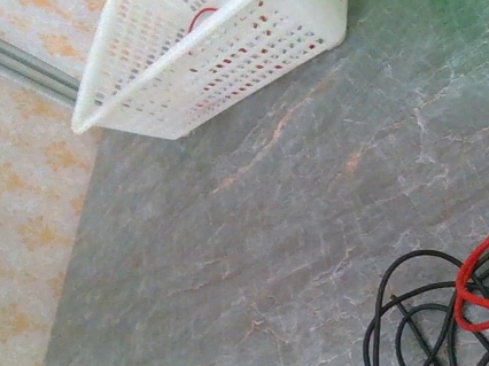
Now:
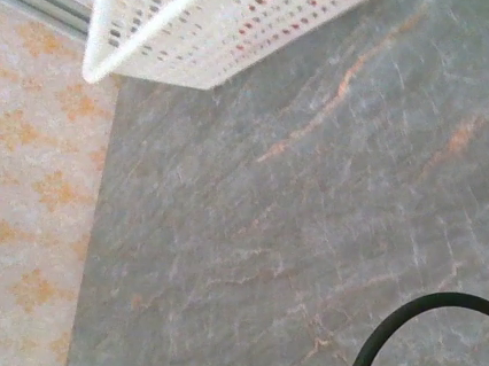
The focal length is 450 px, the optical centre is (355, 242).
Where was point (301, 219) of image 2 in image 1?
[244, 233]
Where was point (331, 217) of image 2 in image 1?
[265, 228]
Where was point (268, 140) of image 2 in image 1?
[221, 176]
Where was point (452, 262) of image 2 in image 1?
[346, 248]
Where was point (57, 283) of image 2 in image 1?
[33, 317]
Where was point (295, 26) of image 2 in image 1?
[242, 89]
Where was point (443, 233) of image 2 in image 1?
[341, 229]
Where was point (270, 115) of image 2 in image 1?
[223, 156]
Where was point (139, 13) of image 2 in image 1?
[120, 81]
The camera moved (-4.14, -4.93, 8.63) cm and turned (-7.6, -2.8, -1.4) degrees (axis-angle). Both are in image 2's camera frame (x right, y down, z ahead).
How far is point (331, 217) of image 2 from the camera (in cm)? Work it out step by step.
Match in image 1: (265, 228)
Lens distortion: small
With the camera's turn undone = (265, 228) rotated by (7.6, 2.8, 1.4) degrees = (288, 166)
Parallax in y = 166 - 217 = -51 px
Pixels from centre = 166 - 242 = -76 px
Depth = (focal length * move down - pixels from centre * move ahead) / parallax = (450 * (-4.93) - (-76) * 8.63) / (-51) = (-2218.5 - (-655.88)) / (-51) = -1562.62 / (-51) = 30.6 cm
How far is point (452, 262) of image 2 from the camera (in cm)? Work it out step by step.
Match in image 1: (346, 248)
Lens distortion: small
With the camera's turn undone = (346, 248) rotated by (7.6, 2.8, 1.4) degrees = (369, 188)
Parallax in x = 369 - 452 = -83 px
Pixels from centre = 369 - 355 = 14 px
Depth = (focal length * move right - pixels from centre * move ahead) / parallax = (450 * (-4.14) - 14 * 8.63) / (-83) = (-1863 - 120.82) / (-83) = -1983.82 / (-83) = 23.9 cm
